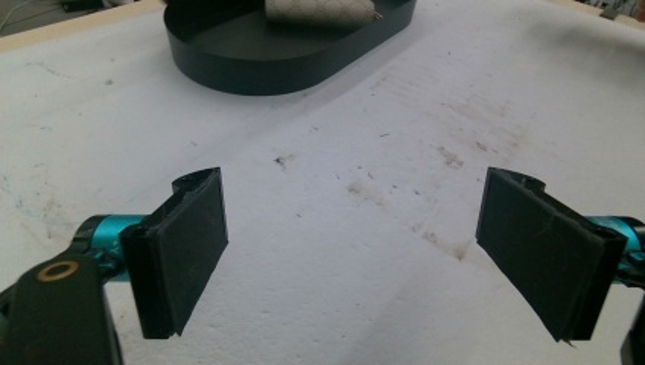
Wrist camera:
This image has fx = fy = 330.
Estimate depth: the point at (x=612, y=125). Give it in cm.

I'd estimate 27.7 centimetres.

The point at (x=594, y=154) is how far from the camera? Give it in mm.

Approximately 249 millimetres.

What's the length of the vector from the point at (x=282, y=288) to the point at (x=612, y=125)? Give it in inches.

Best guess: 12.1 inches.

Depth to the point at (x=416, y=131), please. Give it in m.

About 0.247 metres.

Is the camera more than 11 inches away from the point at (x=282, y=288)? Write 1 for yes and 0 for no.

0

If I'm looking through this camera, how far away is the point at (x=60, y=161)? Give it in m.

0.196 metres.

